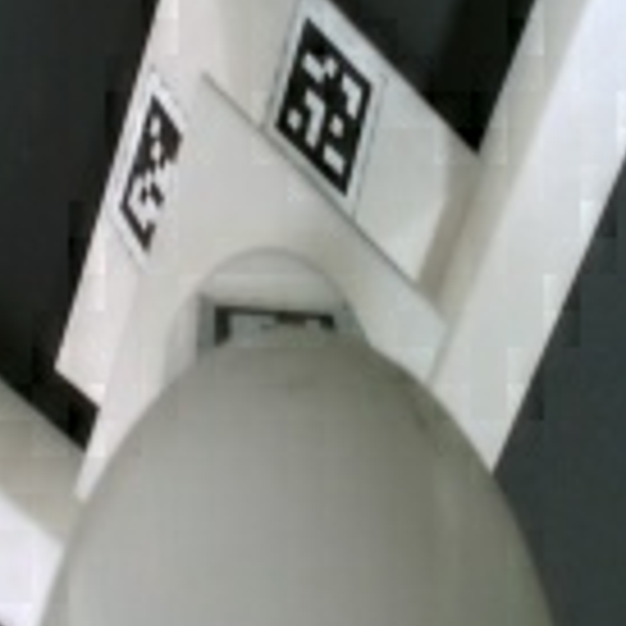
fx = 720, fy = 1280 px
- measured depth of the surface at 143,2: 18.9 cm.
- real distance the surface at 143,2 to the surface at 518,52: 9.9 cm.
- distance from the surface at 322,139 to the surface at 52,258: 8.0 cm.
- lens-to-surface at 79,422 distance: 20.9 cm.
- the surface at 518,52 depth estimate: 19.4 cm.
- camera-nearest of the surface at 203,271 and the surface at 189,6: The surface at 203,271.
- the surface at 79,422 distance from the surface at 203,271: 8.9 cm.
